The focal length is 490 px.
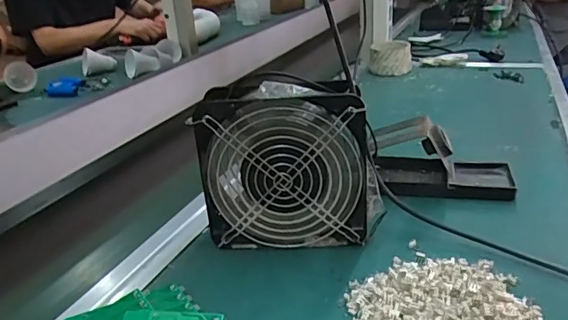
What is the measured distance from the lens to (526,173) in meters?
0.58

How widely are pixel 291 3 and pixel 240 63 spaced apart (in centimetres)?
138.7

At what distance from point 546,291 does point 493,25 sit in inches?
48.94

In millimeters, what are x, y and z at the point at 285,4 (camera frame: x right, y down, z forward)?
(5, -750, 2343)

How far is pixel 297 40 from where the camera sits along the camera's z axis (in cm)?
132.4

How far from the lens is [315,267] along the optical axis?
0.44 m

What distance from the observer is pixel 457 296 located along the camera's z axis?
368 mm

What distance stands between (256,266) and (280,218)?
49mm

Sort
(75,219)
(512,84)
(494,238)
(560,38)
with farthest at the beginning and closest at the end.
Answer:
(560,38), (512,84), (75,219), (494,238)

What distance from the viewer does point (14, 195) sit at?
60.5 centimetres

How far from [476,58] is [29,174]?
3.044 feet

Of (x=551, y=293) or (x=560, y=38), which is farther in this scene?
(x=560, y=38)

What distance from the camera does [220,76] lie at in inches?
36.94

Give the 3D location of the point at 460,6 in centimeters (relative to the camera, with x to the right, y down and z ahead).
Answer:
(57.0, -49.4, 156.4)

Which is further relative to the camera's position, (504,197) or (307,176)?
(504,197)

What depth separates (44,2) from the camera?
1814 mm

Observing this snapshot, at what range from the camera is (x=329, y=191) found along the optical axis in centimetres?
44.1

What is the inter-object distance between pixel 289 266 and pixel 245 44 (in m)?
0.73

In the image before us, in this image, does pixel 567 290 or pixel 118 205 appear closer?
pixel 567 290

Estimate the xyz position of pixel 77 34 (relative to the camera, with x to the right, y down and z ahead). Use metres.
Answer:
(-0.713, -0.432, 1.677)

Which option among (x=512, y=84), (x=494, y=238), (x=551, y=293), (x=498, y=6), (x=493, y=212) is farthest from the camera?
(x=498, y=6)

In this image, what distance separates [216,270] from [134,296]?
0.08 metres

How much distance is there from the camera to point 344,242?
462 mm
